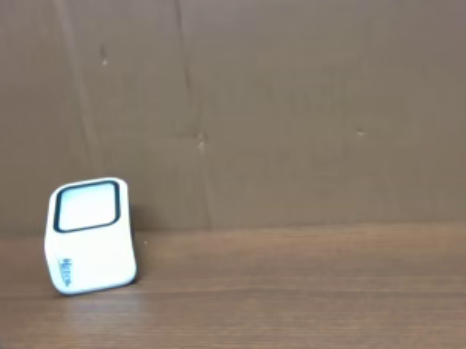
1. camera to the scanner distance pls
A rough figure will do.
0.52 metres
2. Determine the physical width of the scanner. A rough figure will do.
0.09 metres
